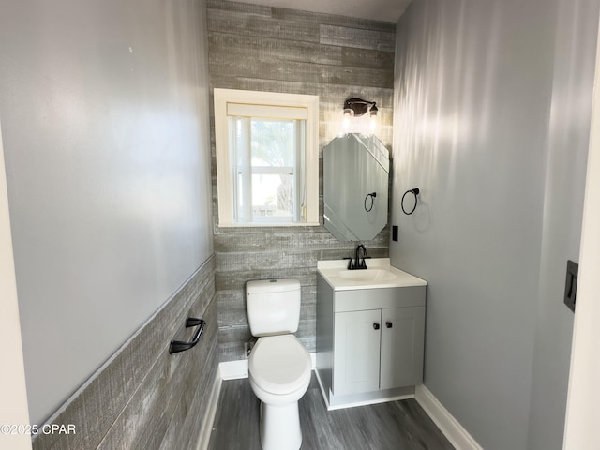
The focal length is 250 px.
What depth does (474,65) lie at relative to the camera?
123 cm

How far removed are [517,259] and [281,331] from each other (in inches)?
57.0

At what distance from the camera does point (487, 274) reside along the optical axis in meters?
1.20

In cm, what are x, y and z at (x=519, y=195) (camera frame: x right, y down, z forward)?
(92, -12, 104)

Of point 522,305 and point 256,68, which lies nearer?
point 522,305

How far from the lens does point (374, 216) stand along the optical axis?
2.04 m

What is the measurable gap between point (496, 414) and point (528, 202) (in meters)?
0.99

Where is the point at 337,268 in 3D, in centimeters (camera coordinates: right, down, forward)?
(30, 35, 200)

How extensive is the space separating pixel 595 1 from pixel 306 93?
1.44 m

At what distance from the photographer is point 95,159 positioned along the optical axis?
57cm

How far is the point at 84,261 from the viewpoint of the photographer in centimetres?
53

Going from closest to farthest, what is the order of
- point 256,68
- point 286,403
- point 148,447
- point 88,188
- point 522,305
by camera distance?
1. point 88,188
2. point 148,447
3. point 522,305
4. point 286,403
5. point 256,68

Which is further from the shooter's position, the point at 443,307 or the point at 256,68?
the point at 256,68

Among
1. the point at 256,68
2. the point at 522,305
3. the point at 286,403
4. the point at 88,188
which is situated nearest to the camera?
the point at 88,188

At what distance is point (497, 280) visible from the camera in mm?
1149

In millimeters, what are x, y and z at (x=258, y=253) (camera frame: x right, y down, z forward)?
(-321, 220, 1909)

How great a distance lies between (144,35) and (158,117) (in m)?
0.24

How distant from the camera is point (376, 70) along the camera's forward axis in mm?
1957

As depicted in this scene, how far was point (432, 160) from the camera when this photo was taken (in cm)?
155

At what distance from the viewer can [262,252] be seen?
1913 millimetres

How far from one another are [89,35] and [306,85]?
1.54 meters

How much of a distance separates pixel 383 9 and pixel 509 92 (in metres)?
1.26

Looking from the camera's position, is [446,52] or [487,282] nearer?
[487,282]
